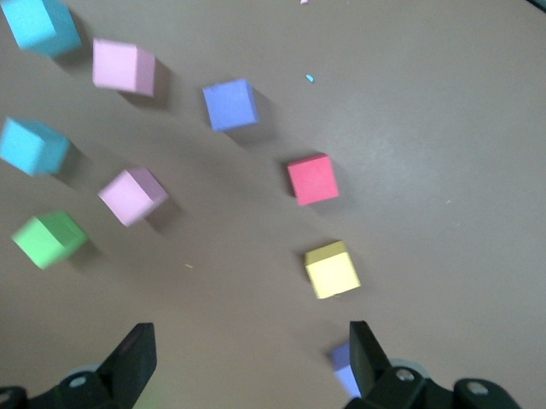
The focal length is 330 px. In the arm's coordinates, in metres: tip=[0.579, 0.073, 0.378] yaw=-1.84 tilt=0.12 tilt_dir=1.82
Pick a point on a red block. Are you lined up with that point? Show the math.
Red block: pixel (311, 174)
Spot straight below the gripper: (291, 200)
Offset right in the image ~ 0.032 m
Offset up in the image ~ 0.048 m
Image right, in the arm's axes = (cos(yaw), sin(yaw)) = (cos(-1.84), sin(-1.84)) = (-0.266, -0.964)
Image up, in the arm's axes = (-sin(yaw), cos(yaw)) = (0.964, -0.266)
Move = offset right * image right + offset up * image up = 0.032 * (-0.266, -0.964) + 0.048 * (0.964, -0.266) = (0.038, -0.044) m
New position = tip + move = (0.579, 0.073) + (0.038, -0.044) = (0.617, 0.029) m
Distance to move = sqrt(0.038**2 + (-0.044)**2) = 0.058 m
Lined up (within 0.02 m)? 0.058 >= 0.02, so no
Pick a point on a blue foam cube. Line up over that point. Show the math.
Blue foam cube: pixel (230, 100)
Spot straight below the gripper: (291, 200)
Offset right in the image ~ -0.081 m
Offset up in the image ~ 0.153 m
Image right, in the arm's axes = (cos(yaw), sin(yaw)) = (cos(-1.84), sin(-1.84)) = (-0.266, -0.964)
Image up, in the arm's axes = (-sin(yaw), cos(yaw)) = (0.964, -0.266)
Move = offset right * image right + offset up * image up = -0.081 * (-0.266, -0.964) + 0.153 * (0.964, -0.266) = (0.169, 0.037) m
New position = tip + move = (0.579, 0.073) + (0.169, 0.037) = (0.748, 0.110) m
Distance to move = sqrt(0.169**2 + 0.037**2) = 0.173 m
Lined up to begin with (within 0.02 m)? 0.173 >= 0.02, so no
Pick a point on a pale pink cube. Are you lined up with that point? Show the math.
Pale pink cube: pixel (124, 67)
Spot straight below the gripper: (291, 200)
Offset right in the image ~ -0.231 m
Offset up in the image ~ 0.202 m
Image right, in the arm's axes = (cos(yaw), sin(yaw)) = (cos(-1.84), sin(-1.84)) = (-0.266, -0.964)
Image up, in the arm's axes = (-sin(yaw), cos(yaw)) = (0.964, -0.266)
Move = offset right * image right + offset up * image up = -0.231 * (-0.266, -0.964) + 0.202 * (0.964, -0.266) = (0.256, 0.169) m
New position = tip + move = (0.579, 0.073) + (0.256, 0.169) = (0.835, 0.242) m
Distance to move = sqrt(0.256**2 + 0.169**2) = 0.307 m
Lined up (within 0.02 m)? 0.307 >= 0.02, so no
